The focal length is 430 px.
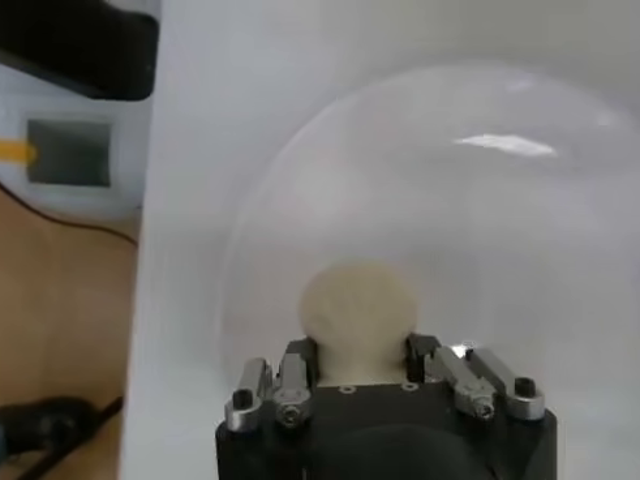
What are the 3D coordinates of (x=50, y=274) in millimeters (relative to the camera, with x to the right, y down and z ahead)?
(-673, 87, 1097)

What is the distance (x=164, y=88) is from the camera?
0.293m

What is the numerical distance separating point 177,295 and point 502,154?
0.753ft

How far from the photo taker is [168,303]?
0.284 meters

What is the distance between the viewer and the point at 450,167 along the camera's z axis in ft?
0.900

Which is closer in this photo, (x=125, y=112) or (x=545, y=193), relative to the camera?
(x=545, y=193)

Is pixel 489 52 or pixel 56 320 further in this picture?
pixel 56 320

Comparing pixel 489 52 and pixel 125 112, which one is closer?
pixel 489 52

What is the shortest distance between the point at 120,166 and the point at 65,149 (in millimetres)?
107

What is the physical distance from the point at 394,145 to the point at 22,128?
0.836m

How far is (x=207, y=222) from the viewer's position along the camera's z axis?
28.6cm

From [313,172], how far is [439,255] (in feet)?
0.317

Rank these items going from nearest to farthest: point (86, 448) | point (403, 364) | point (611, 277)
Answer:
point (403, 364) → point (611, 277) → point (86, 448)

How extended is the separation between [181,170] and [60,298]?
3.271 feet

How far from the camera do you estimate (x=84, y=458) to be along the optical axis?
1.048m

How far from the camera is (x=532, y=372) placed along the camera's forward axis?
269 mm

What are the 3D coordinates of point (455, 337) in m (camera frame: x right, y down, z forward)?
(0.088, 0.063, 0.273)

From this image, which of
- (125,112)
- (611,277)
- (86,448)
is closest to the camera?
(611,277)

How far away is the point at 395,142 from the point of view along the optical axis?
0.891 ft

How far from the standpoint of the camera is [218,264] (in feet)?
0.932

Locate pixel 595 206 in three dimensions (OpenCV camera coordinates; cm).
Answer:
(17.8, -2.2, 26.8)

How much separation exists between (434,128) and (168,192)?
17.7 cm

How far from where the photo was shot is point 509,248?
272 millimetres
